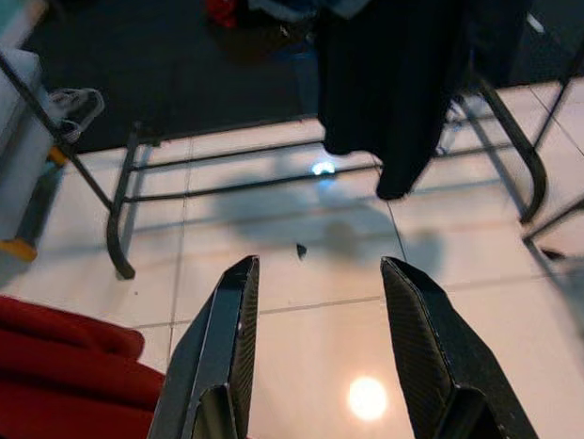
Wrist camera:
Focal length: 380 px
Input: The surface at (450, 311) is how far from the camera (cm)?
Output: It's 8.2 centimeters away.
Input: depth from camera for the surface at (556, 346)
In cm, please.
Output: The camera is 78.9 centimeters from the surface at (556, 346).
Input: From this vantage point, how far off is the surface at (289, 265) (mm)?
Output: Looks like 972 millimeters.
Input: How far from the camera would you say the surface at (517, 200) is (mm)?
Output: 997 millimeters from the camera.
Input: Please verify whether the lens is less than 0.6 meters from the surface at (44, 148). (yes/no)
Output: no
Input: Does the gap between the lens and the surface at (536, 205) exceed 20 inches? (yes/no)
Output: yes
